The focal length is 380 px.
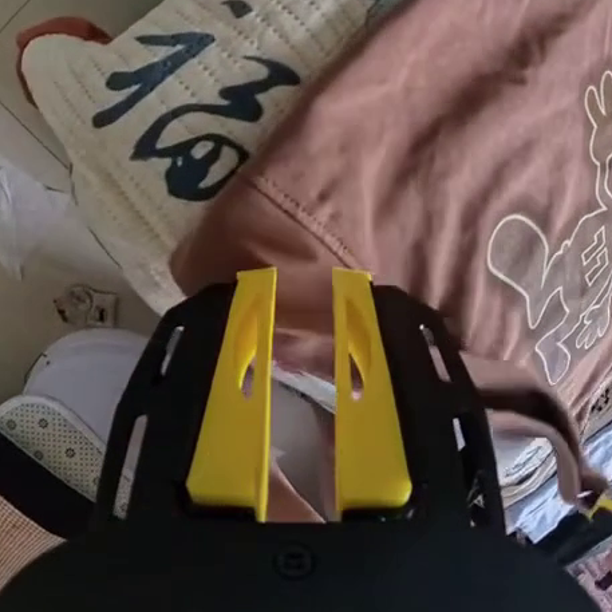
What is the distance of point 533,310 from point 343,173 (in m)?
0.23

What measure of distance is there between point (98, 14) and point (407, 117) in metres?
0.59

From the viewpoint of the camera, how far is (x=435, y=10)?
0.16 metres

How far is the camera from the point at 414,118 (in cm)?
18.4

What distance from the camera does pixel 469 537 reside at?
0.05 m

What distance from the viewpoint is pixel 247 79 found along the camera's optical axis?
15.9cm

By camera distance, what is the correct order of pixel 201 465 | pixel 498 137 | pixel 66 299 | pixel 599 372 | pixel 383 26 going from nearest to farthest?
pixel 201 465
pixel 383 26
pixel 498 137
pixel 599 372
pixel 66 299

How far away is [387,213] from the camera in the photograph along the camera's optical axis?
7.88 inches

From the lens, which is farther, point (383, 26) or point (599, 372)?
point (599, 372)

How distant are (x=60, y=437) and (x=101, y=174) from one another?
1.021ft

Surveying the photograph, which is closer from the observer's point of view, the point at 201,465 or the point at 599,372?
the point at 201,465

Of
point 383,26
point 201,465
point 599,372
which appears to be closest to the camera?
point 201,465

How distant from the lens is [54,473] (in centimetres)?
32.5

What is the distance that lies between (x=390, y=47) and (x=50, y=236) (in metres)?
0.65

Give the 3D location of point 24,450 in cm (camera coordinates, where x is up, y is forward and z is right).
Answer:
(-15.9, 31.3, -29.1)

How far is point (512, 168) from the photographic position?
22.1cm

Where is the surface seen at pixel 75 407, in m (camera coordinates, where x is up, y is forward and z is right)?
(-0.118, 0.364, -0.253)

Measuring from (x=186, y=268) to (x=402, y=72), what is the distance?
0.15 meters

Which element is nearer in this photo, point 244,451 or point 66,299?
point 244,451

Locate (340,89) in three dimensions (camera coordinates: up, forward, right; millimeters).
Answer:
(104, 162, 17)

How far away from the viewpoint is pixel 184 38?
150 millimetres

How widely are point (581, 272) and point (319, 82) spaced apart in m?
0.32

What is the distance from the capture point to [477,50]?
18.1cm
